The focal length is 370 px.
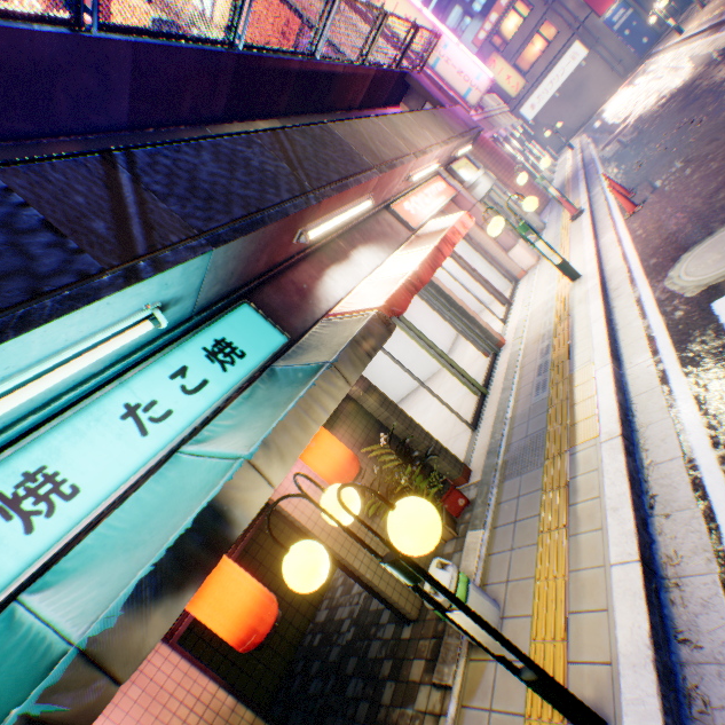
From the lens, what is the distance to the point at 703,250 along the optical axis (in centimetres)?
522

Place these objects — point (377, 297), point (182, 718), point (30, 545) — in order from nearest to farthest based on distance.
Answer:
point (30, 545), point (182, 718), point (377, 297)

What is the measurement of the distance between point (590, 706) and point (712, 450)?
2.23 meters

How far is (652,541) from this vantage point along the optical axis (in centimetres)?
296

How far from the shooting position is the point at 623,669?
92.7 inches

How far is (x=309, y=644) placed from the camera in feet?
19.6

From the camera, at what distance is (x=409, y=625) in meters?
4.34

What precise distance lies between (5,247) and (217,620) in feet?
9.88

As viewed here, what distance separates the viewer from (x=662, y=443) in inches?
139

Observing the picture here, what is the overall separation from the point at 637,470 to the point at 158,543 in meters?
4.15

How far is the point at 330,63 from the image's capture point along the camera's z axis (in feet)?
27.9

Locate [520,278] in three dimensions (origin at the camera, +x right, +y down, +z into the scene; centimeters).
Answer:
(500, -264, 1157)

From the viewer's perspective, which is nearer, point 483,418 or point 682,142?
point 483,418

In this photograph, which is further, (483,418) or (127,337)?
(483,418)

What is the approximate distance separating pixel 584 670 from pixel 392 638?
254 centimetres

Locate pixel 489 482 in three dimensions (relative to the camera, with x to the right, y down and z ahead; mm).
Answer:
(1744, 1647, 5018)

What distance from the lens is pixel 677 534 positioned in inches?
112

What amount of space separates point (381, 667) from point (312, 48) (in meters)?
10.7

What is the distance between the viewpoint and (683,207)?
6.63 metres

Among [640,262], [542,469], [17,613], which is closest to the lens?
[17,613]

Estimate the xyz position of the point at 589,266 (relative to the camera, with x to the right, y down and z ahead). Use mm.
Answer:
(4764, -2022, 7689)

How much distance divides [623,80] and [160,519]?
43.6 meters

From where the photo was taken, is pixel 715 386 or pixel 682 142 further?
pixel 682 142
